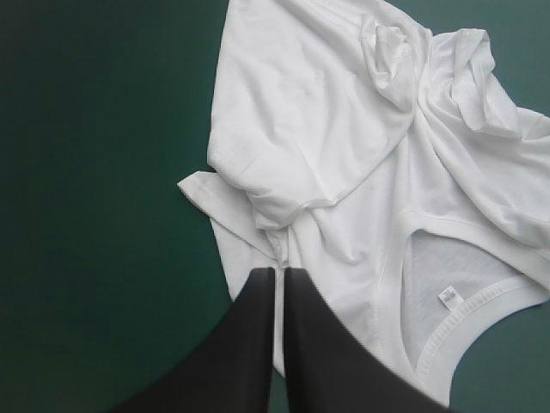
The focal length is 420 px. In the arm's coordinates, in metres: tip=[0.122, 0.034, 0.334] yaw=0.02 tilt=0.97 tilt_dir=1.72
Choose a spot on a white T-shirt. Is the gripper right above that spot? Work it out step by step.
White T-shirt: at (381, 167)
Where the gripper would land: (329, 411)
Gap right in the picture ≈ 0.066 m
Gap up in the picture ≈ 0.226 m
Picture right, in the arm's axes = (cos(yaw), sin(yaw)) = (cos(0.02), sin(0.02)) = (1.000, 0.020)
Picture up, in the arm's axes = (-sin(yaw), cos(yaw)) = (-0.020, 1.000)
Move = gap right × picture right + gap up × picture up = 0.066 × (1.000, 0.020) + 0.226 × (-0.020, 1.000) = (0.061, 0.227) m
New position = tip + move = (0.122, 0.034) + (0.061, 0.227) = (0.183, 0.261) m
Distance to move = √(0.061² + 0.227²) = 0.235 m
Lined up (within 0.02 m)? 0.235 ≥ 0.02, so no
